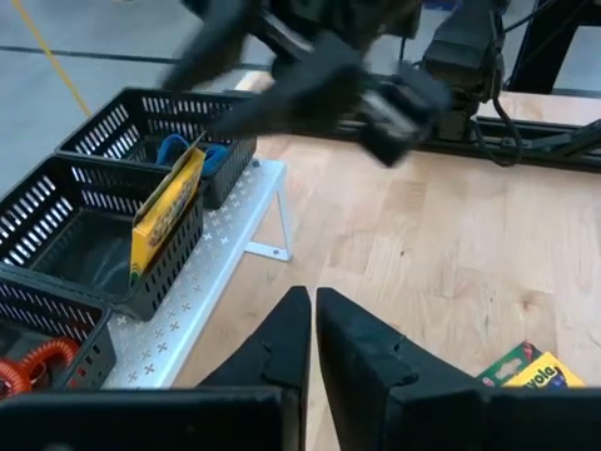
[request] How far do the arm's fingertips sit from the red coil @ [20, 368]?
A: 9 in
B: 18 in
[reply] A
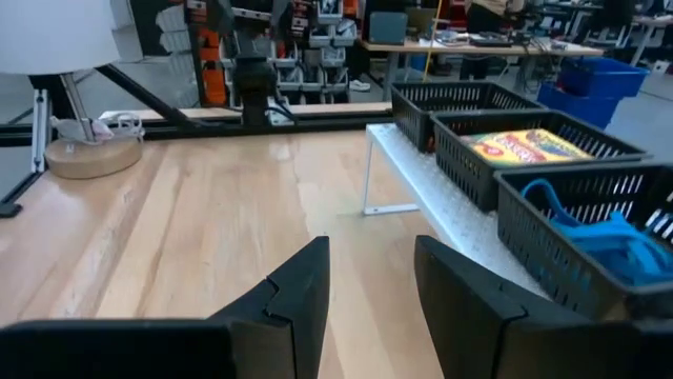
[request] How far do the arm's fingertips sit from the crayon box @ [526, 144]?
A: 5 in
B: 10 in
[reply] B
